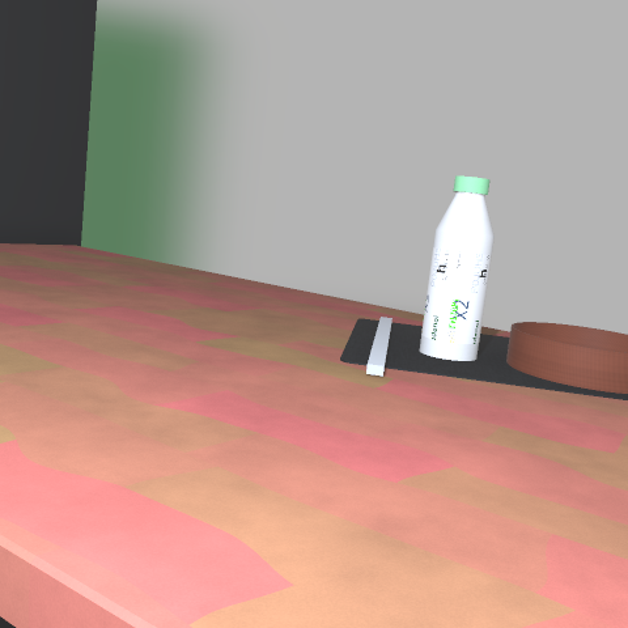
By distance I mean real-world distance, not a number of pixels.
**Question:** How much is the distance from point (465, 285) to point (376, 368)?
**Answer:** 13.3 centimeters.

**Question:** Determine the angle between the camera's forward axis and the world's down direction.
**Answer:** 82 deg.

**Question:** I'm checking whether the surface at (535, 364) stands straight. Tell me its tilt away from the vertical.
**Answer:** 1 deg.

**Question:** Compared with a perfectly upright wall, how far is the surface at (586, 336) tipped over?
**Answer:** 0 deg.

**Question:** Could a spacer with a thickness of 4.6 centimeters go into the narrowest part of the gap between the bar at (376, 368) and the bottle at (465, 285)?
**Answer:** No.

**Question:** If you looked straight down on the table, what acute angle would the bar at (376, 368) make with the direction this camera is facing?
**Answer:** 6 deg.

